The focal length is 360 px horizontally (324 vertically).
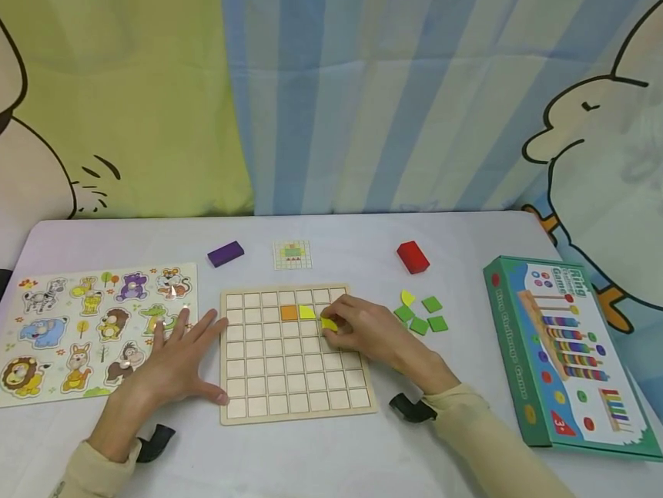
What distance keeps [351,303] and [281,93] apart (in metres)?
0.34

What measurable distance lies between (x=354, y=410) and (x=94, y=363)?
1.265 feet

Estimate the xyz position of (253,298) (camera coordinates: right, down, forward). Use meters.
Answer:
(-0.132, 0.093, 0.598)

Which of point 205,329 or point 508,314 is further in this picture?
point 508,314

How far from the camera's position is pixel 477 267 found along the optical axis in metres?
0.71

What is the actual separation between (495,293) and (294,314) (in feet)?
1.13

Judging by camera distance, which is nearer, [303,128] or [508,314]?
[303,128]

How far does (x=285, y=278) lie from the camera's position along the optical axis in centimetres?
63.2

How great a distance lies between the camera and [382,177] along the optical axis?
0.68m

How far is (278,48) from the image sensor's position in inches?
16.19

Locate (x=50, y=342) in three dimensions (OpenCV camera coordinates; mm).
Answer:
(-425, 159, 498)

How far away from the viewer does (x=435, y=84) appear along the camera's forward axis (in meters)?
0.54

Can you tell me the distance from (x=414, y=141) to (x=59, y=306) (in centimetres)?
65.6

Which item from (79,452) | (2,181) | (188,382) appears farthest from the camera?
(2,181)

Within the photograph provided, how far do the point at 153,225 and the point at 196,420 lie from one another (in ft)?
1.31

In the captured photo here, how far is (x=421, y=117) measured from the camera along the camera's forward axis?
58.6cm

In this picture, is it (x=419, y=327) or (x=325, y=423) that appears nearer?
(x=325, y=423)

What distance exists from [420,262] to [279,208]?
0.925ft

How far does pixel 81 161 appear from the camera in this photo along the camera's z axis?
20.47 inches

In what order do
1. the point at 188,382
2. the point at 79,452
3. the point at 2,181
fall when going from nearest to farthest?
the point at 79,452 → the point at 188,382 → the point at 2,181

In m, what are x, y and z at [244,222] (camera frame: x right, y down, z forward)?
(-0.174, -0.059, 0.701)

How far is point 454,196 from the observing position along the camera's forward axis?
753 mm

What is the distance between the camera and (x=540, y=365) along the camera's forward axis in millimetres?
565
